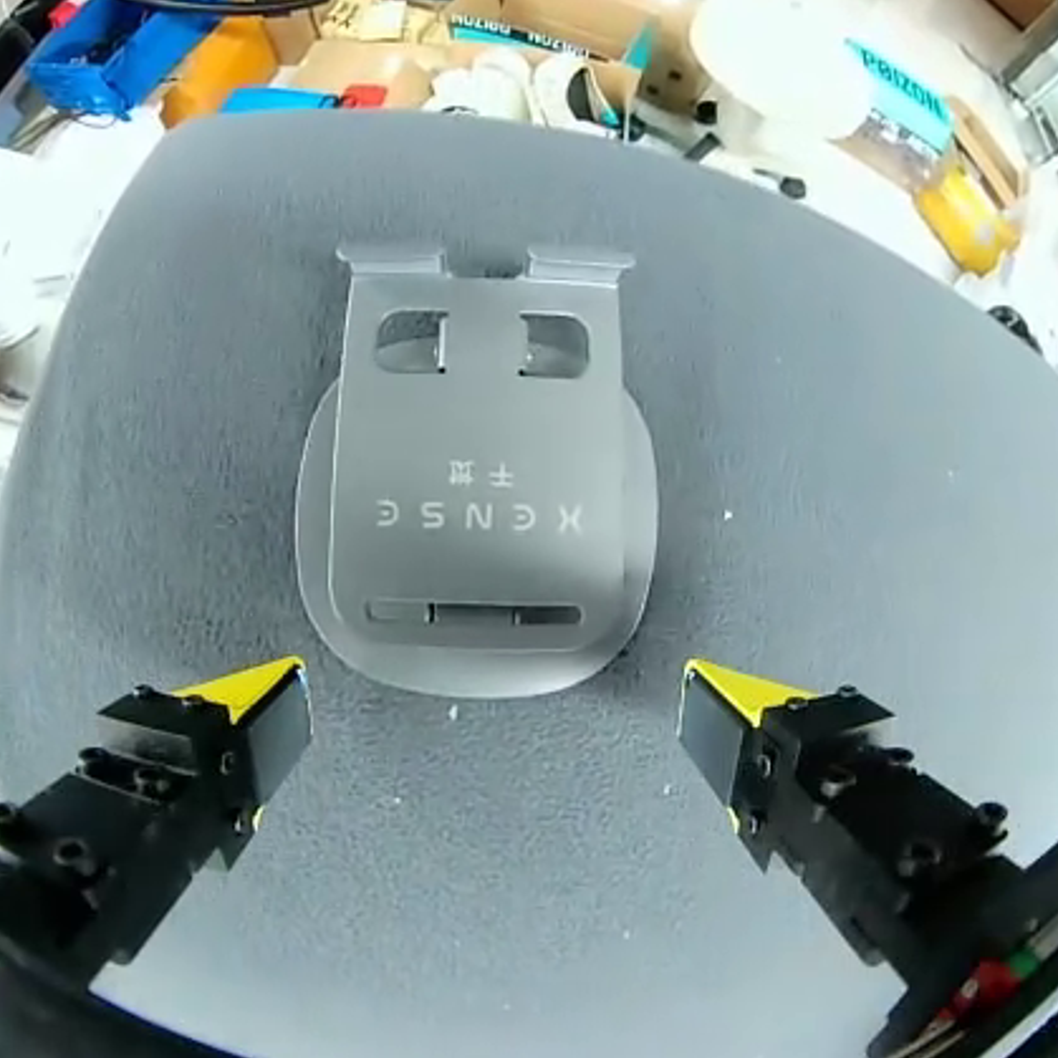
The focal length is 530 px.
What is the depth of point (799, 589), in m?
0.121
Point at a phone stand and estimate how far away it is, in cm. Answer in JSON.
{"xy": [478, 506], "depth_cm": 10.3}
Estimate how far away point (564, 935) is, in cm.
10.9
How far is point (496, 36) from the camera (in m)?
0.723
